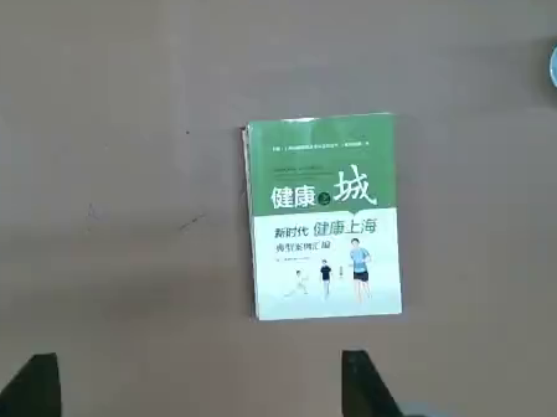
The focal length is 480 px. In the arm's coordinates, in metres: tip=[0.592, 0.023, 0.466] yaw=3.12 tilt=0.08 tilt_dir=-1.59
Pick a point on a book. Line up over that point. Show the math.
Book: at (319, 171)
Where the gripper would land: (226, 217)
Error right in the image ≈ 0.111 m
Error up in the image ≈ 0.056 m
Image right, in the arm's axes = (cos(yaw), sin(yaw)) = (cos(3.12), sin(3.12)) = (-1.000, 0.022)
Image up, in the arm's axes = (-sin(yaw), cos(yaw)) = (-0.022, -1.000)
Move = error right × image right + error up × image up = 0.111 × (-1.000, 0.022) + 0.056 × (-0.022, -1.000) = (-0.112, -0.054) m
Target = tip + move = (0.592, 0.023) + (-0.112, -0.054) = (0.480, -0.031) m
Distance to move = √((-0.112)² + (-0.054)²) = 0.124 m
Lined up before the move (within 0.02 m)? 0.124 ≥ 0.02, so no
